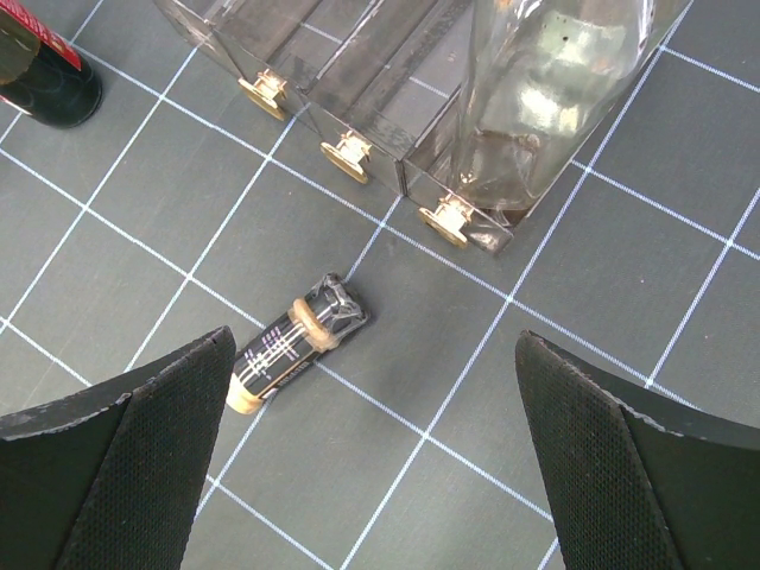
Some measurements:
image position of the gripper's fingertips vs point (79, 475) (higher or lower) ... higher
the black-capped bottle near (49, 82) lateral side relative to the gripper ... left
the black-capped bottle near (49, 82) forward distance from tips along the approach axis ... 24.6cm
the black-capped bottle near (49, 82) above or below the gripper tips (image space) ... above
